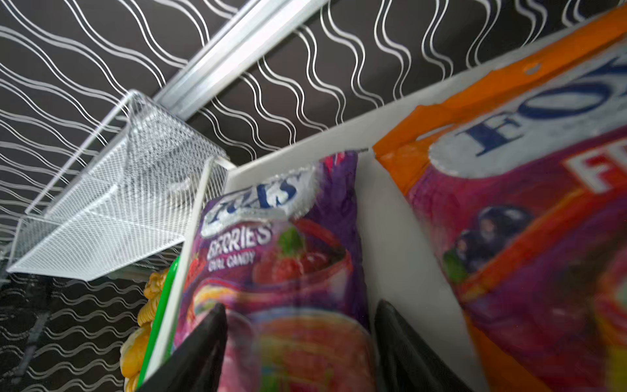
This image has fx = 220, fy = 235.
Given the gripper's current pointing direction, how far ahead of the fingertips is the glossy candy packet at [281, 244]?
roughly 0.018 m
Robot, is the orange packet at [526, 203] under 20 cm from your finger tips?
yep
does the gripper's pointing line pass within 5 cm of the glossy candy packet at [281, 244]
yep
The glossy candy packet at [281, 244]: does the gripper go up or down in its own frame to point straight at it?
up
